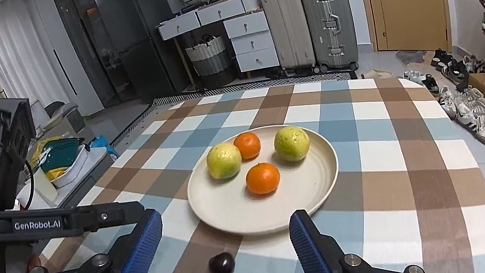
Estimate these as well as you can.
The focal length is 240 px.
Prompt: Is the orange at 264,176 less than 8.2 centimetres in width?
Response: Yes.

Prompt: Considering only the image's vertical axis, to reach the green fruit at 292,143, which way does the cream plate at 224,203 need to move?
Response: Up.

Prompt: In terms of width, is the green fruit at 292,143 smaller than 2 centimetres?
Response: No.

